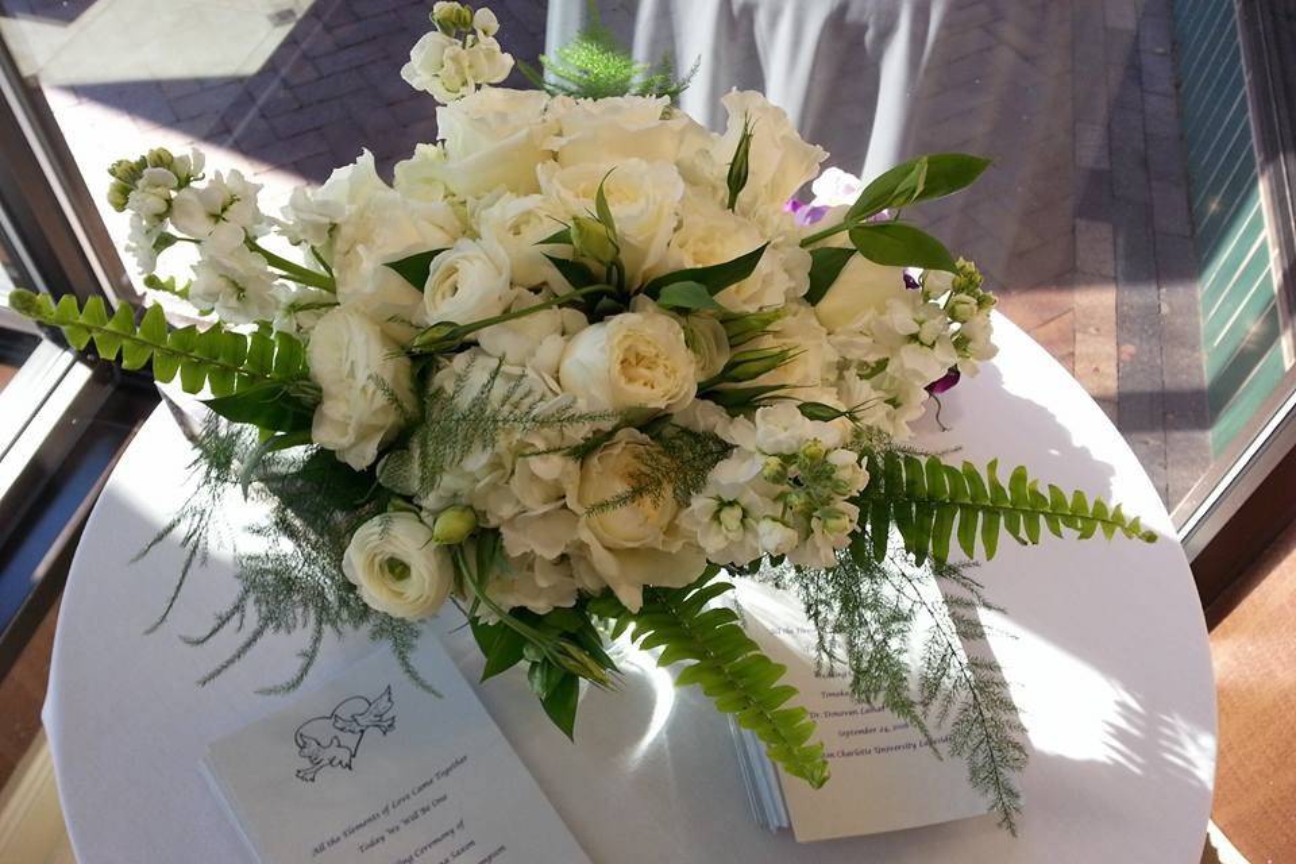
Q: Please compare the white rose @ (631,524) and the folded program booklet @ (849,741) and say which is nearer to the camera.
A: the white rose
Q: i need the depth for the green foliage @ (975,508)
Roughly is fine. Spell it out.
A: ninety-five centimetres
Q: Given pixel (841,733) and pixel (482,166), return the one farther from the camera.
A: pixel (841,733)
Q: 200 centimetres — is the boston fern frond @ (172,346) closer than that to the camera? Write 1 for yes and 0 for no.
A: 1
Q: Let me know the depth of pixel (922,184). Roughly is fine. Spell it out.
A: ninety centimetres
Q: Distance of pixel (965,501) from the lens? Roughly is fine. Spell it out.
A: ninety-five centimetres
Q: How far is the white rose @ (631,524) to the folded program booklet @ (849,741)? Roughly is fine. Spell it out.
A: thirty centimetres
